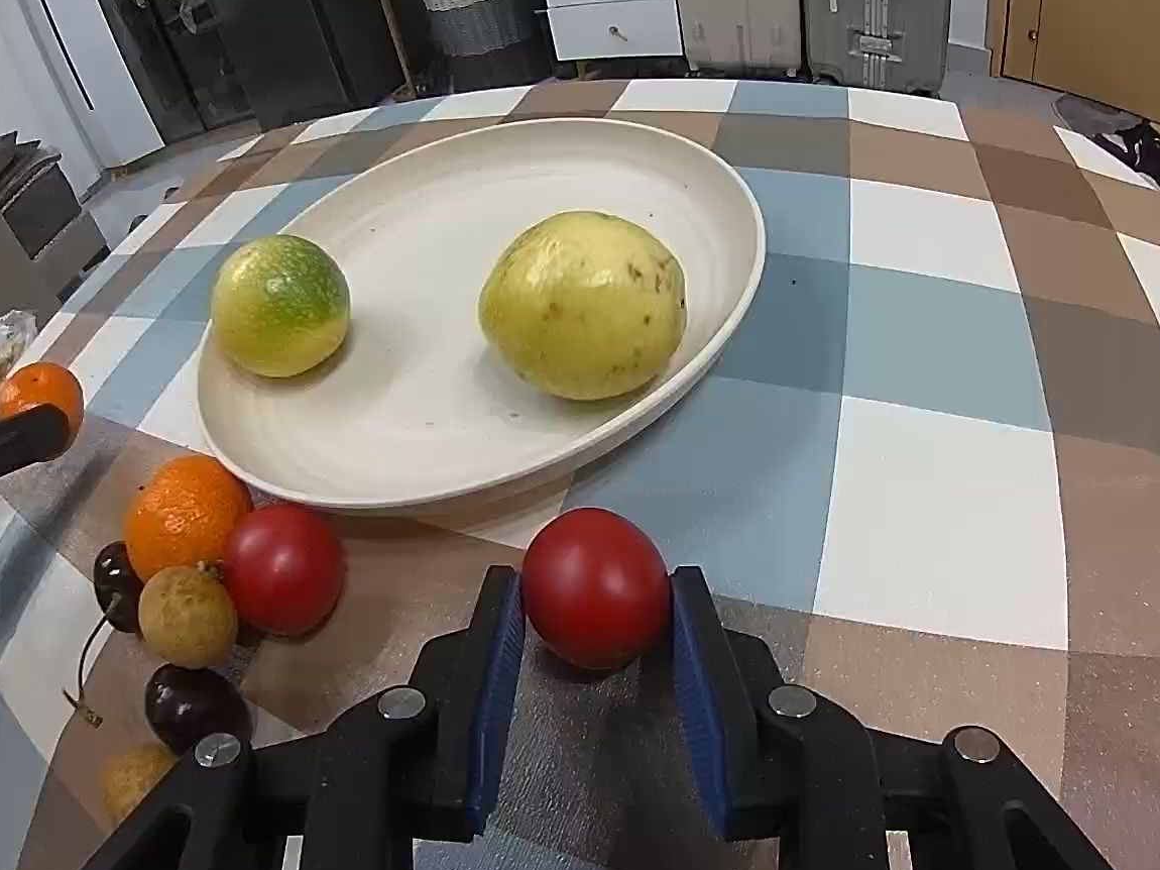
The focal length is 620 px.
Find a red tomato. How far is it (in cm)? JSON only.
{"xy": [596, 588], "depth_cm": 11.7}
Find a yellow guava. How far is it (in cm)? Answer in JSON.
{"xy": [584, 306], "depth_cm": 15.8}
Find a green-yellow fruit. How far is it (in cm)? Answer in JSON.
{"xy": [281, 306], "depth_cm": 19.5}
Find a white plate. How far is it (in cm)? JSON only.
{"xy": [402, 445], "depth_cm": 19.5}
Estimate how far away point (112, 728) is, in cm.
14.4
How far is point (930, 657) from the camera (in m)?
0.128
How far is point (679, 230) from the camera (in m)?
0.232
